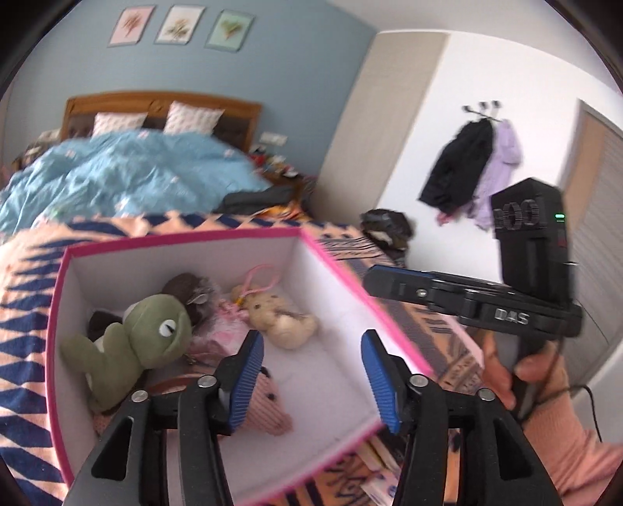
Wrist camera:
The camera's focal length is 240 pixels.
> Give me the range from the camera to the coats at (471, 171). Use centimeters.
About 104.4 centimeters.
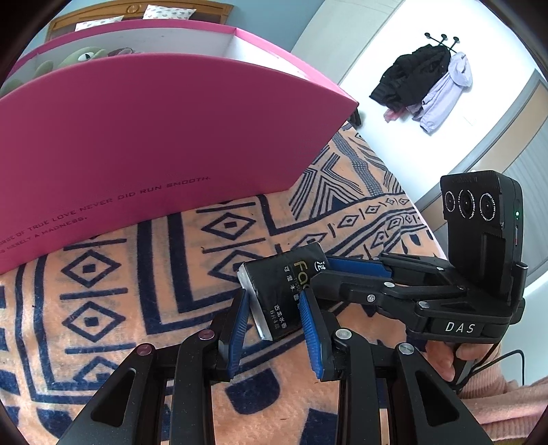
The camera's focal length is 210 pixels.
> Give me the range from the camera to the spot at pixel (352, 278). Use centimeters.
About 12.0 centimeters.
